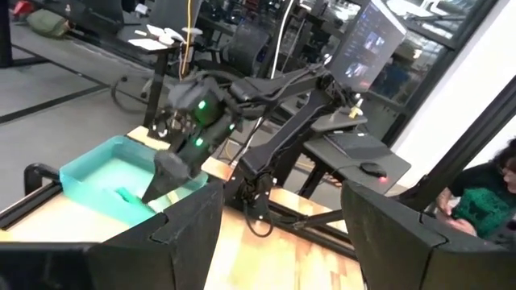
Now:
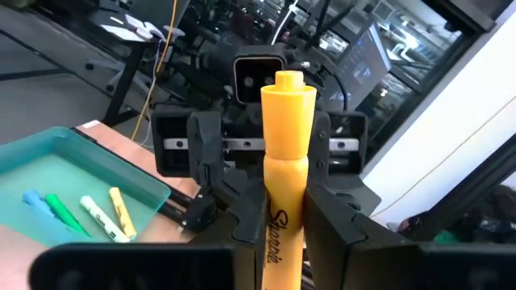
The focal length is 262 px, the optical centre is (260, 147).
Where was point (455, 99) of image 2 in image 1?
[495, 48]
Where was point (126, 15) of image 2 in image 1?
[148, 25]
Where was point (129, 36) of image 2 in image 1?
[153, 46]
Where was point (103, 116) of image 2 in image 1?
[143, 121]
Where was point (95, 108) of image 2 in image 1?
[135, 115]
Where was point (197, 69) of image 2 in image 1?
[218, 63]
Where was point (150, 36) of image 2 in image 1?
[171, 42]
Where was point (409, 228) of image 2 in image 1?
[419, 183]
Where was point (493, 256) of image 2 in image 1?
on the gripper
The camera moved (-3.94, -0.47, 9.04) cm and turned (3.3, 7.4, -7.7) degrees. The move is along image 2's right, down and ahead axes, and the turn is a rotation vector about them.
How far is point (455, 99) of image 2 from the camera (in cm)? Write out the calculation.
Match in image 1: (495, 48)
Lens distortion: small
Without the rotation = (495, 48) rotated by (-3.3, -7.4, 7.7) degrees = (446, 100)
Disparity in x = 446 - 455 = -9 px, too small to triangulate
Depth by eye ≈ 266.3 cm
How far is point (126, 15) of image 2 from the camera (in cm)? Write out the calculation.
Match in image 1: (148, 25)
Lens distortion: small
Without the rotation = (148, 25) rotated by (-3.3, -7.4, 7.7) degrees = (127, 20)
Disparity in y = 20 - 15 = 5 px, too small to triangulate
Depth by eye ≈ 201.1 cm
